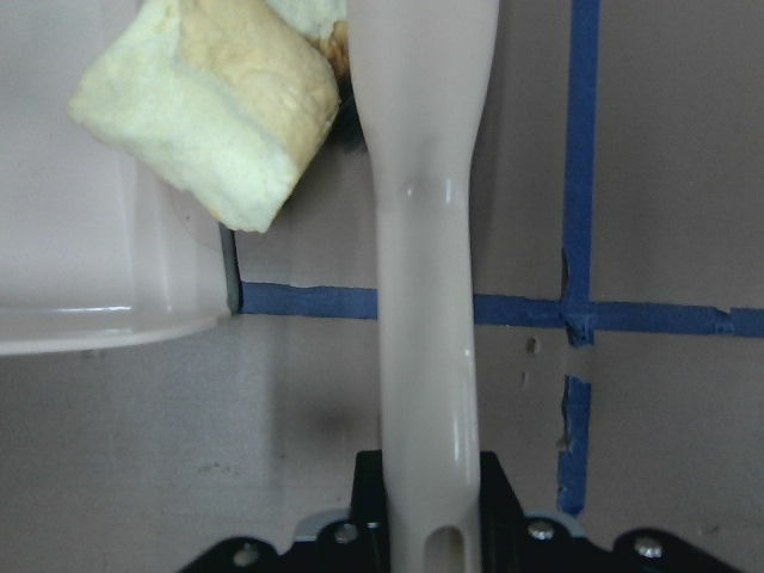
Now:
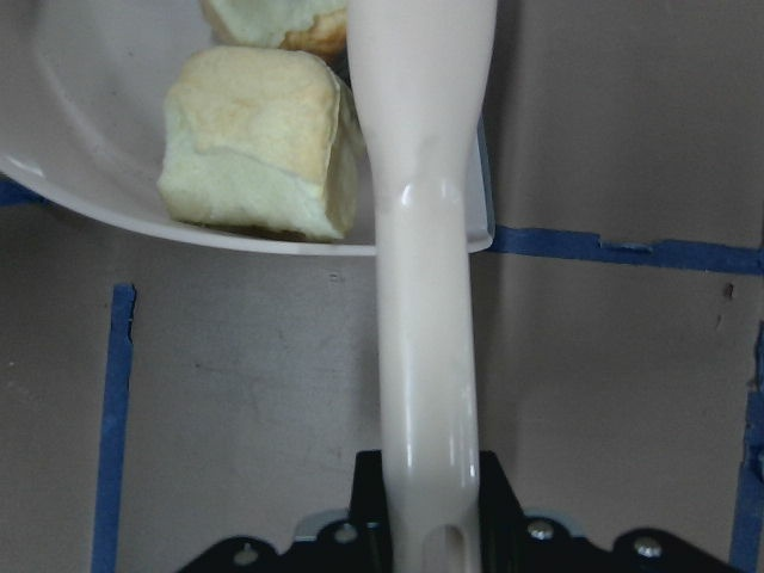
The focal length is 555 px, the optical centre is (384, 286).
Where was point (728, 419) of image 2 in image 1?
[539, 483]
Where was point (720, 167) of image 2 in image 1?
[516, 214]
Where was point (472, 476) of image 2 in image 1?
moved
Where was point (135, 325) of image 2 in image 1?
out of view
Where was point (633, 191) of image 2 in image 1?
hidden
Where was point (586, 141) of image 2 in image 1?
hidden
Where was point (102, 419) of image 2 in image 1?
out of view
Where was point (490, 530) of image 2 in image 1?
on the gripper
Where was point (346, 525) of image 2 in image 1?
on the gripper
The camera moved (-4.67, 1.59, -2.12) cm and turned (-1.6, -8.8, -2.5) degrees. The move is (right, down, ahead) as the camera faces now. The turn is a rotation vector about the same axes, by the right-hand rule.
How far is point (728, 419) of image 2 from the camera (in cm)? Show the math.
Same point in image 1: (539, 483)
Lens distortion: small
With the camera's turn undone = (539, 483) rotated by (1.6, 8.8, 2.5) degrees = (625, 485)
Shift in x = 625 - 728 = -103 px
Pixels from centre = 625 - 384 = 241 px
Depth = (focal length * move right - pixels from centre * move ahead) / shift = (555 * (-4.67) - 241 * (-2.12)) / (-103) = (-2591.85 - (-510.92)) / (-103) = -2080.93 / (-103) = 20.2 cm
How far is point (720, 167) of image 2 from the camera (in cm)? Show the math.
Same point in image 1: (516, 214)
Lens distortion: small
With the camera's turn undone = (516, 214) rotated by (1.6, 8.8, 2.5) degrees = (615, 202)
Shift in x = 615 - 720 = -105 px
Pixels from centre = 615 - 384 = 231 px
Depth = (focal length * move right - pixels from centre * move ahead) / shift = (555 * (-4.67) - 231 * (-2.12)) / (-105) = (-2591.85 - (-489.72)) / (-105) = -2102.13 / (-105) = 20.0 cm
